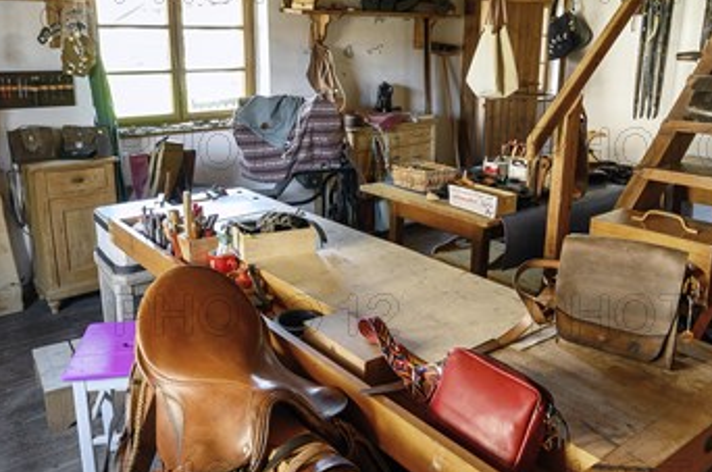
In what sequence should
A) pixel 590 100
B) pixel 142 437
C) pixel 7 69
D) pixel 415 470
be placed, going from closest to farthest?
1. pixel 415 470
2. pixel 142 437
3. pixel 7 69
4. pixel 590 100

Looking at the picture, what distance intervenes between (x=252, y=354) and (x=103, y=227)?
1.65 meters

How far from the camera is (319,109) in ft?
13.4

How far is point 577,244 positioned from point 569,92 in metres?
0.96

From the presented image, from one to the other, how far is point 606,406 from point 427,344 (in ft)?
1.26

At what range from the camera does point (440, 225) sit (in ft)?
10.7

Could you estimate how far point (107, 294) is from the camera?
2843 millimetres

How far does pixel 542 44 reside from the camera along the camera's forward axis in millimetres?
5926

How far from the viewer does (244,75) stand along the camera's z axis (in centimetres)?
523

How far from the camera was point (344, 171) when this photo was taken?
446cm

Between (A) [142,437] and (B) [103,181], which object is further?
(B) [103,181]

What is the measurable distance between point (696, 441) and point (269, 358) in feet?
2.62

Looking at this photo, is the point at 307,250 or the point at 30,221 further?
the point at 30,221

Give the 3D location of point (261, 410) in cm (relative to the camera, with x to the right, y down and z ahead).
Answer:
(-17, 31, 117)

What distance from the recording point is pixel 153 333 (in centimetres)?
133

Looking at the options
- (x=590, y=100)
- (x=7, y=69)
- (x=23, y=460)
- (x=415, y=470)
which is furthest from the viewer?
(x=590, y=100)

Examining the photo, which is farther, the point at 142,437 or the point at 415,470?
the point at 142,437

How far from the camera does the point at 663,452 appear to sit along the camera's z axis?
44.0 inches

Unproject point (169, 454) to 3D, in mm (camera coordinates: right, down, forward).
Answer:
(-386, 449, 1330)

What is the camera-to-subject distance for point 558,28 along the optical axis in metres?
5.37

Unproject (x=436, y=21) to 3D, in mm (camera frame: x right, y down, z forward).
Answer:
(784, -2124, 6324)

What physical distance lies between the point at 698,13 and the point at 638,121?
87cm

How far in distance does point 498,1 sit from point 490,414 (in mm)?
3340
